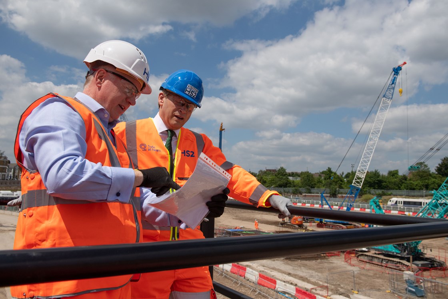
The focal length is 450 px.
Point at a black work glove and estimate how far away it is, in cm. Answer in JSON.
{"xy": [158, 180], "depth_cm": 177.1}
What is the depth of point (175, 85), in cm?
252.0
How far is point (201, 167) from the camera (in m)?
1.713
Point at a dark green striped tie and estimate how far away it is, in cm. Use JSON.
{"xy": [170, 149], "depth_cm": 245.5}
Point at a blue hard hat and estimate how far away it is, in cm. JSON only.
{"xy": [185, 85], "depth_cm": 251.5}
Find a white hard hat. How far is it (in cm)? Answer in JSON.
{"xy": [122, 60], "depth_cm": 185.7}
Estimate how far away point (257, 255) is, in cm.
125.5
